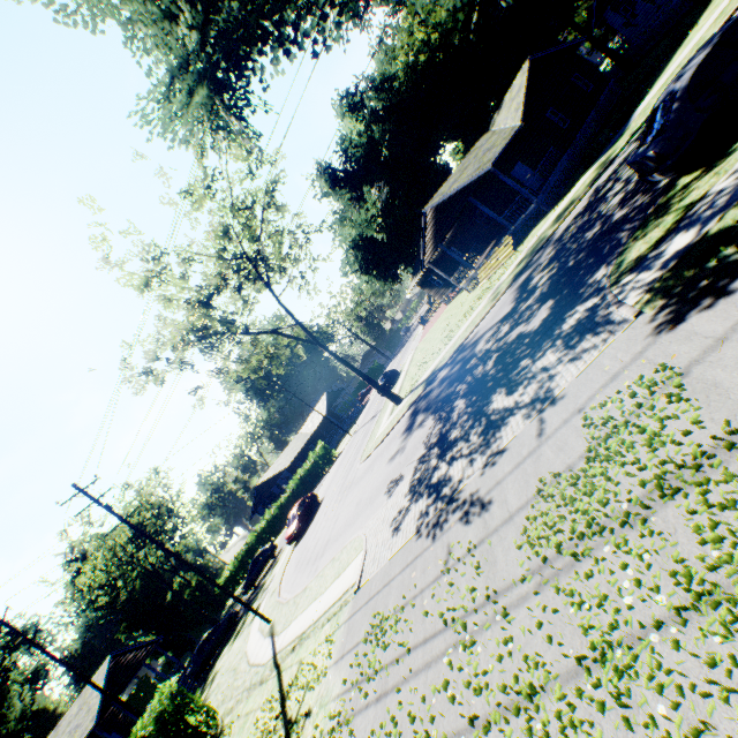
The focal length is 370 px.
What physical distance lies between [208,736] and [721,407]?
21.7 meters

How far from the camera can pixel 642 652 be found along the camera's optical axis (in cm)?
339

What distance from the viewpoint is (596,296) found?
8859 mm

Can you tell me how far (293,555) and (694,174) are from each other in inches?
1123

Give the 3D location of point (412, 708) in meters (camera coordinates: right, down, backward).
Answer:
(0.66, 5.18, -5.63)

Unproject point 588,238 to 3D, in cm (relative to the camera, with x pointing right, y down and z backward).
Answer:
(735, -438, -1234)

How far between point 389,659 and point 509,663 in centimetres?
338

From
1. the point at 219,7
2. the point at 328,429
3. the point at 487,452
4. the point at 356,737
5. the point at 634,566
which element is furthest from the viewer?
the point at 328,429

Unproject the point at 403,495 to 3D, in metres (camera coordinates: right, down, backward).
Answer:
(1.16, 4.29, -12.53)

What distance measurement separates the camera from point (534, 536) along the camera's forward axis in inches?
222

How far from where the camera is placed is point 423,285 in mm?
41531

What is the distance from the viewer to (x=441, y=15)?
27.1 m

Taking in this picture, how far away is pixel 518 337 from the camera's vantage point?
40.4 ft

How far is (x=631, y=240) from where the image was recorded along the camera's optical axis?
29.5ft

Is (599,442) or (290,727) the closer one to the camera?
(599,442)

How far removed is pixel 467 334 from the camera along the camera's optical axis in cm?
2000

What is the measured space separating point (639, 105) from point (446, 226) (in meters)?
11.8

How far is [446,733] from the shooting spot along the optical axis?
15.6ft

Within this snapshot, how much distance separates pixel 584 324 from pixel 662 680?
273 inches

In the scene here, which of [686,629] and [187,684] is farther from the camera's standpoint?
[187,684]

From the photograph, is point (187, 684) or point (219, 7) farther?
point (187, 684)

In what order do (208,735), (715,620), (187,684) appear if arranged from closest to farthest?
(715,620), (208,735), (187,684)

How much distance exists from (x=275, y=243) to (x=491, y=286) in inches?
604
